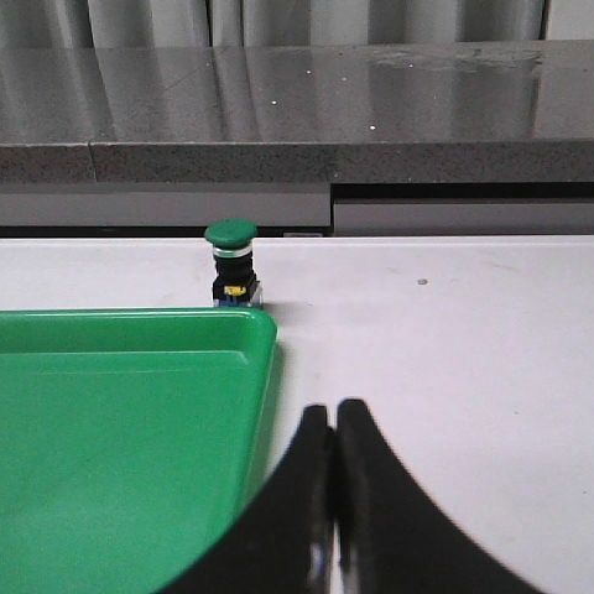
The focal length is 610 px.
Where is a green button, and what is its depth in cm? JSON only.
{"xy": [230, 234], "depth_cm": 43.5}
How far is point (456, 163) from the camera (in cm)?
55.8
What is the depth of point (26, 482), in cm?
33.9
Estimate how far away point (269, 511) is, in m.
0.077
